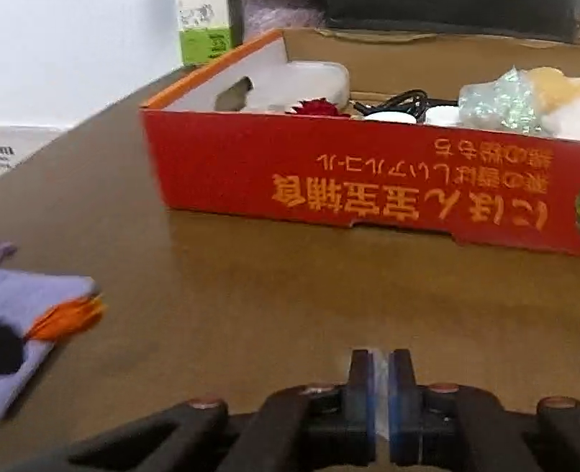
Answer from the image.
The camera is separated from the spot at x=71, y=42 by 893 mm.
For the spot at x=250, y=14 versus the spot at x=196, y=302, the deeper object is the spot at x=250, y=14.
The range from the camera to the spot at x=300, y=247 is 304 mm.
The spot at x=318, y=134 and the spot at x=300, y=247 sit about 65 mm from each other.
